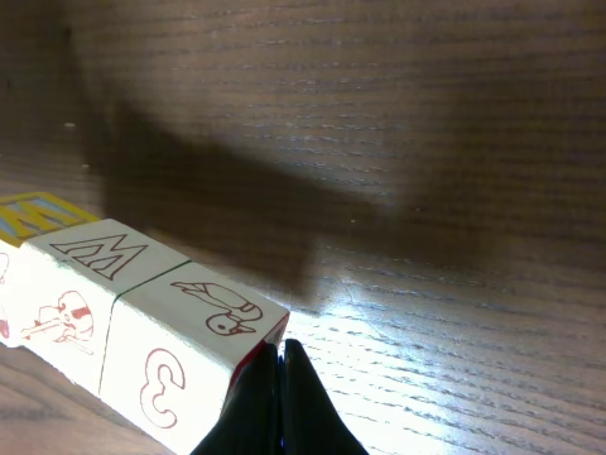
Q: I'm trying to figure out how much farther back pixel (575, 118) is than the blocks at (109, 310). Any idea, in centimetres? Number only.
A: 2.3
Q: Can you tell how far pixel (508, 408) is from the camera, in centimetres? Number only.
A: 12.1
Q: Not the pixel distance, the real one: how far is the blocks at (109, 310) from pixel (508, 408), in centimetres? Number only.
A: 11.1
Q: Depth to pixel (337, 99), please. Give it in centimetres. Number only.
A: 12.4
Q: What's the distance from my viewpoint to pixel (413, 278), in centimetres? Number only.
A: 12.4
